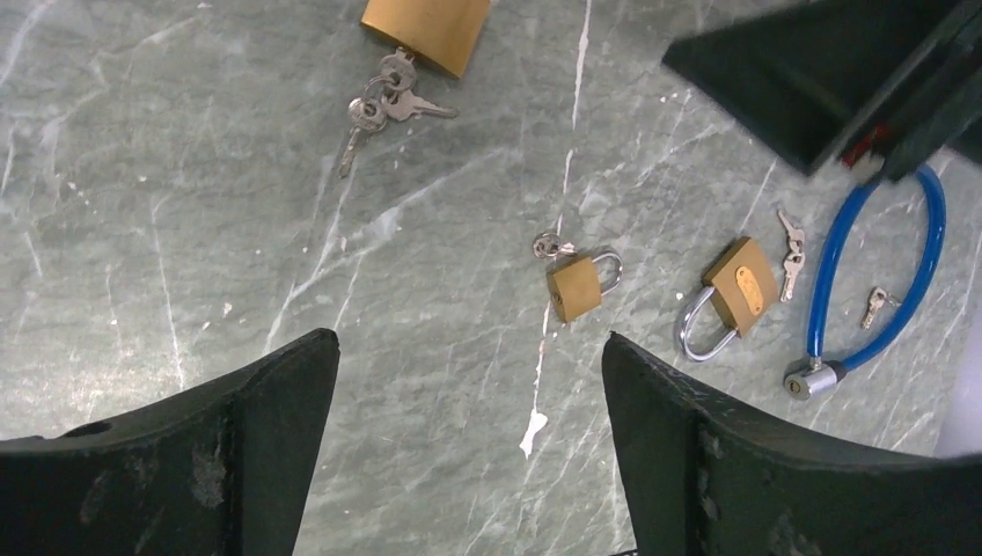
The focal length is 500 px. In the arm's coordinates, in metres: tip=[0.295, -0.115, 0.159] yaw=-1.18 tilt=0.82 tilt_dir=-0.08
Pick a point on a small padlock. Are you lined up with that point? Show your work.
Small padlock: at (578, 290)
Where the gripper would land if it went straight down: (364, 269)
Offset right in the picture ≈ 0.135 m
Offset up in the picture ≈ -0.019 m
Picture right, in the arm's axes = (cos(yaw), sin(yaw)) = (cos(-1.18), sin(-1.18)) = (0.381, -0.925)
Picture up, in the arm's axes = (-sin(yaw), cos(yaw)) = (0.925, 0.381)
Move = offset right · picture right + offset up · picture up = 0.135 · (0.381, -0.925) + (-0.019) · (0.925, 0.381) = (0.034, -0.132) m
New position = tip + move = (0.295, -0.115) + (0.034, -0.132) = (0.329, -0.247) m
Distance to move = √(0.034² + (-0.132)²) = 0.136 m
Lined up (within 0.02 m)? 0.136 ≥ 0.02, so no
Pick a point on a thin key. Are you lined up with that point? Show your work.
Thin key: at (796, 260)
Where the gripper would land if it went straight down: (364, 269)
Offset right in the picture ≈ 0.363 m
Offset up in the picture ≈ -0.011 m
Picture right, in the arm's axes = (cos(yaw), sin(yaw)) = (cos(-1.18), sin(-1.18)) = (0.381, -0.925)
Picture up, in the arm's axes = (-sin(yaw), cos(yaw)) = (0.925, 0.381)
Move = offset right · picture right + offset up · picture up = 0.363 · (0.381, -0.925) + (-0.011) · (0.925, 0.381) = (0.128, -0.340) m
New position = tip + move = (0.295, -0.115) + (0.128, -0.340) = (0.423, -0.455) m
Distance to move = √(0.128² + (-0.340)²) = 0.363 m
Lined up (within 0.02 m)? 0.363 ≥ 0.02, so no
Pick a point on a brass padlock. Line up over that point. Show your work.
Brass padlock: at (738, 278)
Where the gripper would land if it went straight down: (364, 269)
Offset right in the picture ≈ 0.280 m
Offset up in the picture ≈ -0.020 m
Picture right, in the arm's axes = (cos(yaw), sin(yaw)) = (cos(-1.18), sin(-1.18)) = (0.381, -0.925)
Picture up, in the arm's axes = (-sin(yaw), cos(yaw)) = (0.925, 0.381)
Move = offset right · picture right + offset up · picture up = 0.280 · (0.381, -0.925) + (-0.020) · (0.925, 0.381) = (0.088, -0.267) m
New position = tip + move = (0.295, -0.115) + (0.088, -0.267) = (0.383, -0.382) m
Distance to move = √(0.088² + (-0.267)²) = 0.281 m
Lined up already (within 0.02 m)? 0.281 ≥ 0.02, so no
